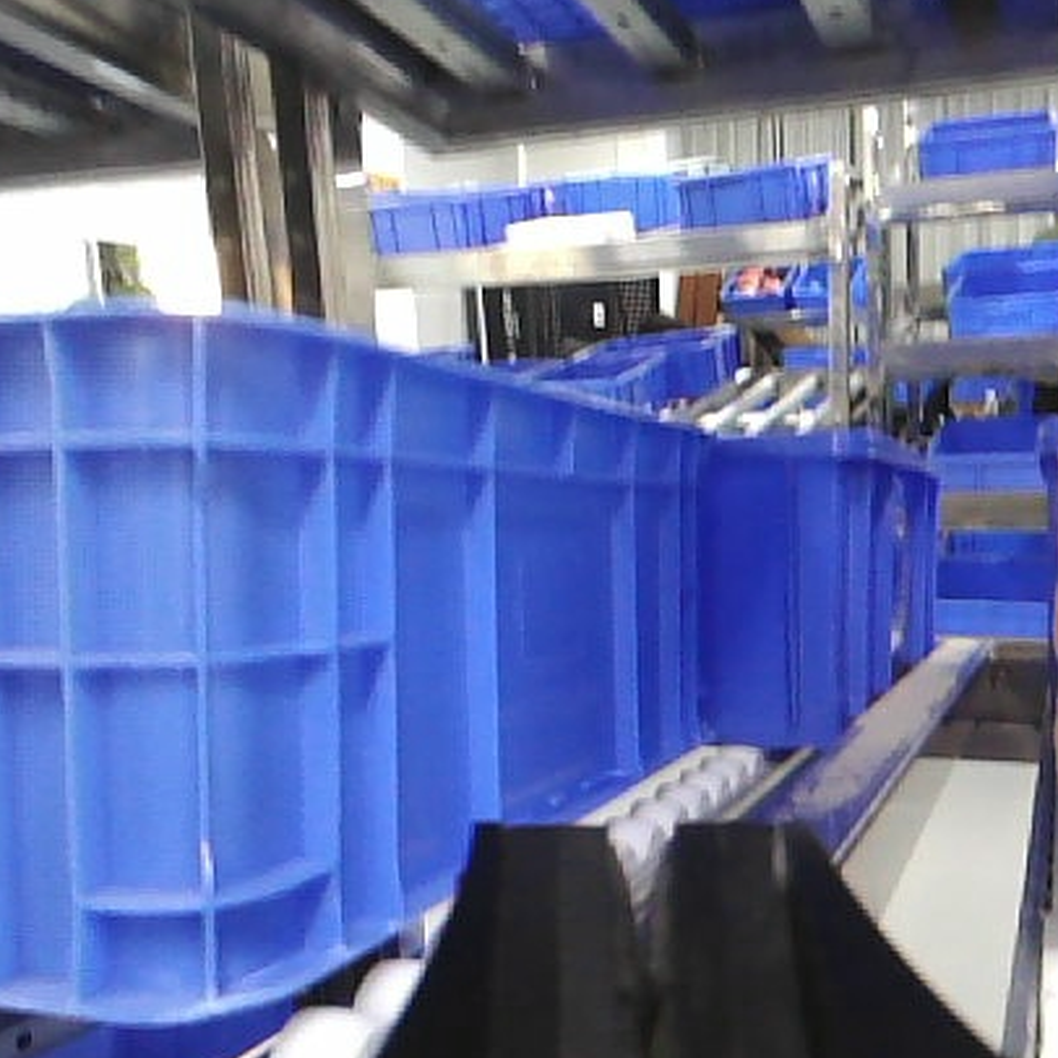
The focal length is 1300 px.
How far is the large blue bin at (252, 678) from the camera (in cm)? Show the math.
Real size ~ 15.6 cm
Endpoints: (252, 316), (252, 1004)
Size in pixels = 1004 - 316 = 688 px
Distance from the camera = focal length * real size / size in pixels = 1300 * 15.6 / 688 = 29.5 cm
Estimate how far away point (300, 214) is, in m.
1.04
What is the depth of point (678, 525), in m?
0.60
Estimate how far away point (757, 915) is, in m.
0.10
